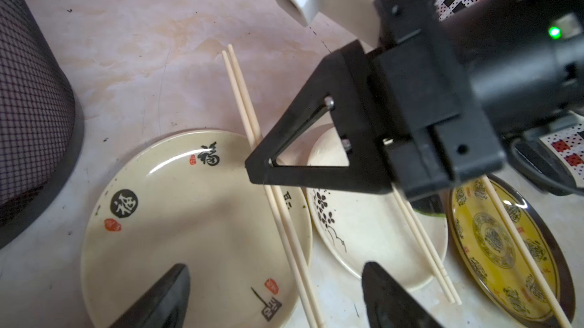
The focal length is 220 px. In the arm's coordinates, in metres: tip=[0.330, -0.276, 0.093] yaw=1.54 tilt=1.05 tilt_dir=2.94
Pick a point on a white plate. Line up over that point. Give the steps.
White plate: pixel (191, 213)
Where the gripper would land: (244, 283)
Gap right in the picture ≈ -0.044 m
Gap up in the picture ≈ 0.044 m
Picture right, in the arm's axes = (cos(yaw), sin(yaw)) = (cos(1.54), sin(1.54)) = (0.031, 1.000)
Picture up, in the arm's axes = (-sin(yaw), cos(yaw)) = (-1.000, 0.031)
Move = gap right × picture right + gap up × picture up = -0.044 × (0.031, 1.000) + 0.044 × (-1.000, 0.031) = (-0.045, -0.043) m
Goal = tip + move = (0.330, -0.276) + (-0.045, -0.043) = (0.285, -0.319) m
Distance to move = √((-0.045)² + (-0.043)²) = 0.062 m
Already lined up (within 0.02 m)? 0.062 ≥ 0.02, so no
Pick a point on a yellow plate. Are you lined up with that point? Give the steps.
Yellow plate: pixel (489, 251)
Where the gripper would land: (244, 283)
Gap right in the picture ≈ 0.259 m
Gap up in the picture ≈ 0.030 m
Picture right, in the arm's axes = (cos(yaw), sin(yaw)) = (cos(1.54), sin(1.54)) = (0.031, 1.000)
Picture up, in the arm's axes = (-sin(yaw), cos(yaw)) = (-1.000, 0.031)
Move = gap right × picture right + gap up × picture up = 0.259 × (0.031, 1.000) + 0.030 × (-1.000, 0.031) = (-0.022, 0.260) m
Goal = tip + move = (0.330, -0.276) + (-0.022, 0.260) = (0.308, -0.016) m
Distance to move = √((-0.022)² + 0.260²) = 0.261 m
Lined up (within 0.02 m)? 0.261 ≥ 0.02, so no
